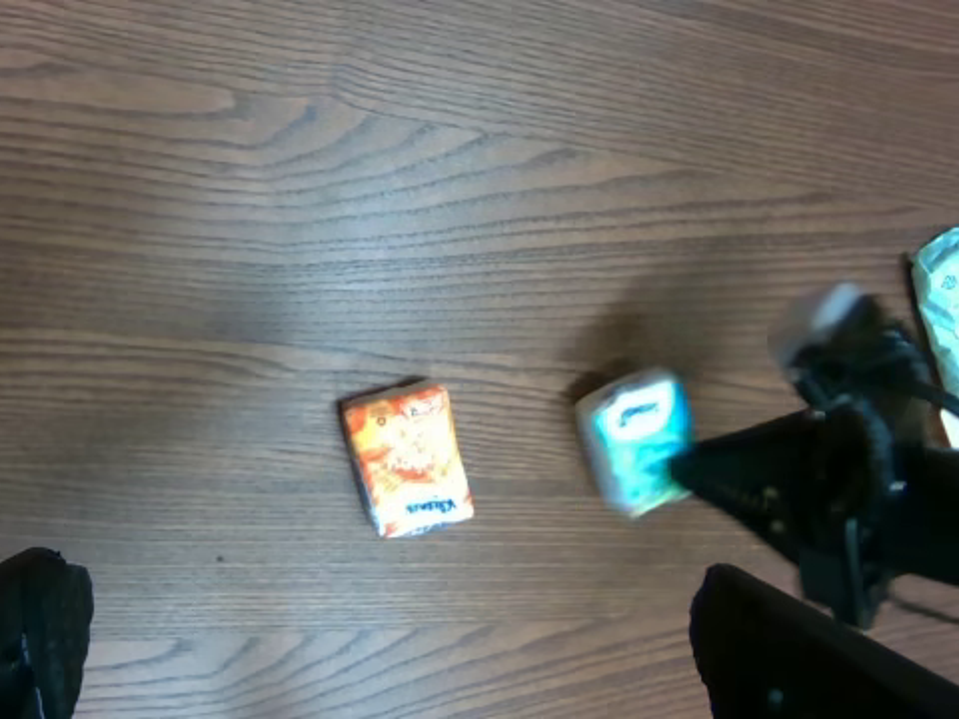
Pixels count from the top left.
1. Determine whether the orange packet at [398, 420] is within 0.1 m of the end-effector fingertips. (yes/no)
No
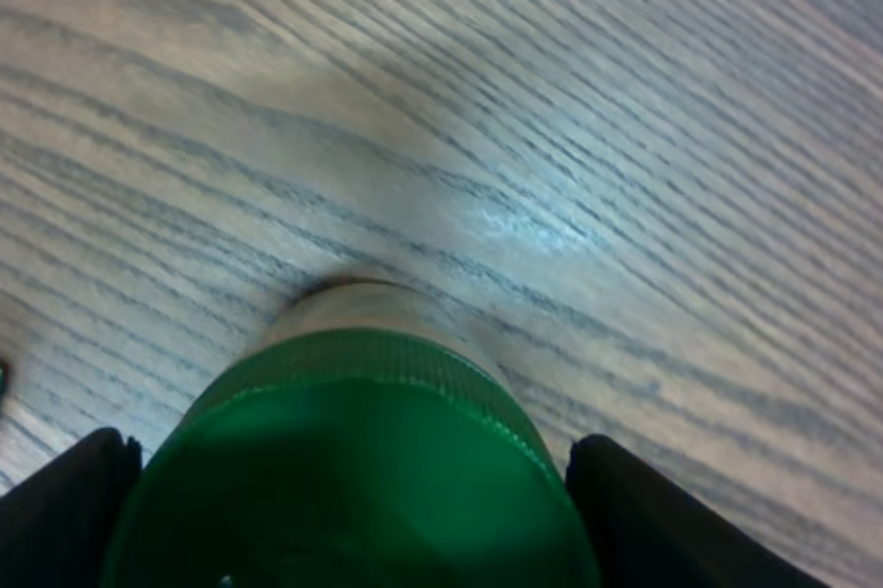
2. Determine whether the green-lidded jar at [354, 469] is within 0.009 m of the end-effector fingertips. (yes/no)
No
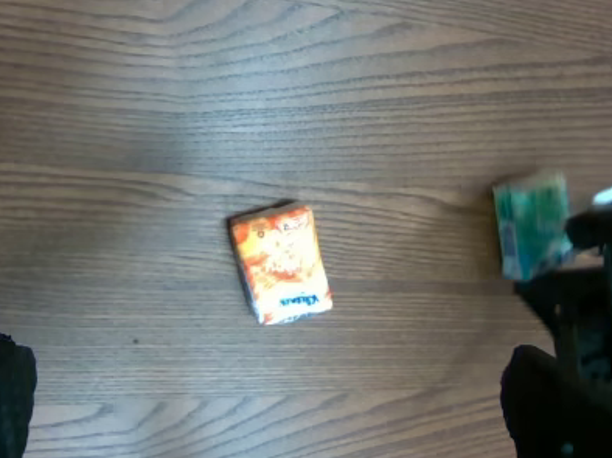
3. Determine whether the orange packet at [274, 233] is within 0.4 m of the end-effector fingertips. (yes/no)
Yes
